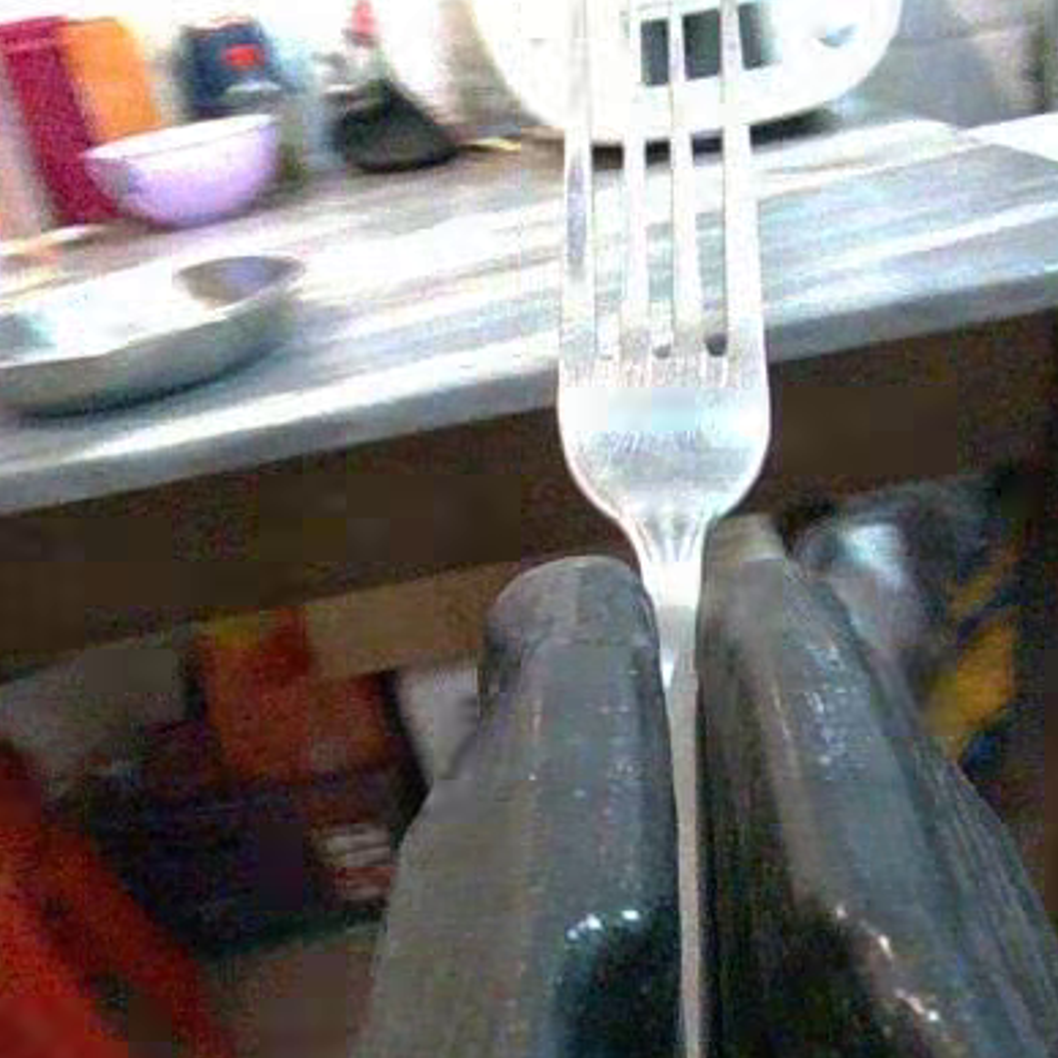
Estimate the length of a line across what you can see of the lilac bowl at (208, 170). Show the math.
True size: about 12.6 cm
Edge pixels: (108, 191), (276, 157)
Size in the image = sqrt((276 - 108)^2 + (191 - 157)^2) = 171 px
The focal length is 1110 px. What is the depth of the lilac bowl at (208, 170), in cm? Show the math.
Distance from the camera = focal length * true size / size in the image = 1110 * 12.6 / 171 = 81.8 cm
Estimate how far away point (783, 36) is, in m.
0.73
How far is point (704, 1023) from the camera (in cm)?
7.2
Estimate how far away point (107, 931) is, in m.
0.89
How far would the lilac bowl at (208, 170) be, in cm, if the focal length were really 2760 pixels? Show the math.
Distance from the camera = focal length * true size / size in the image = 2760 * 12.6 / 171 = 203.4 cm
